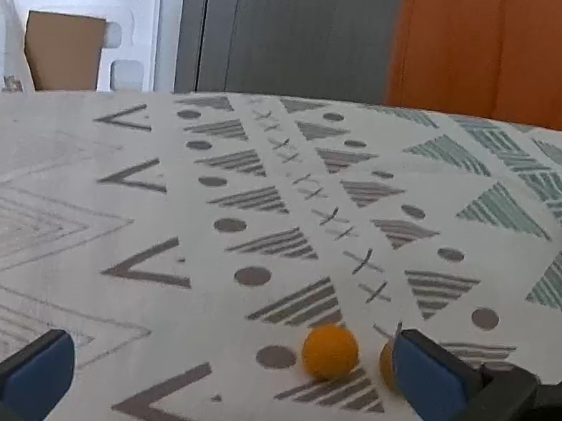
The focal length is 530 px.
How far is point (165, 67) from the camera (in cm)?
165.5
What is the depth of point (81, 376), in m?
0.21
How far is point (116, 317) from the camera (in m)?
0.24
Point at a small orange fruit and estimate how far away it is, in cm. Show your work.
Pixel: (330, 353)
Edge pixels: (330, 324), (330, 379)
Span in the image = 379 - 324 = 55 px
Real span: about 2.4 cm
Depth = focal length * real span / span in the image = 530 * 2.4 / 55 = 23.1 cm
